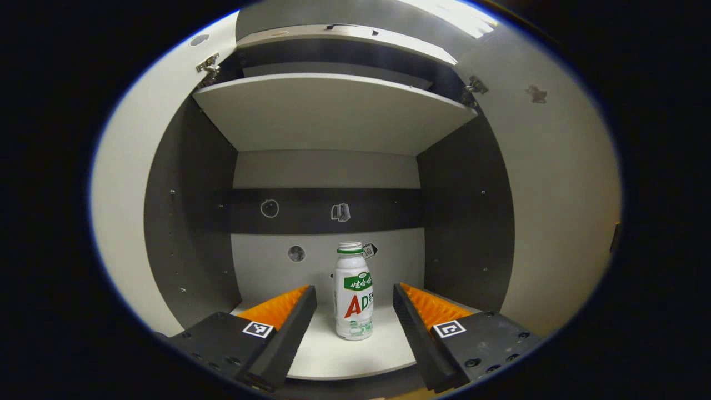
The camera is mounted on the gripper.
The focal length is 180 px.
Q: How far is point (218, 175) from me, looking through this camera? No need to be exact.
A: 11 inches.
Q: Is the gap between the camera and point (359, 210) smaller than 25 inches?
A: Yep.
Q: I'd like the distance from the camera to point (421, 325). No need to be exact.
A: 3 inches.
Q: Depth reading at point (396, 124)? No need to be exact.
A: 12 inches.
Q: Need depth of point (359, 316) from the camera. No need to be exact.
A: 9 inches.
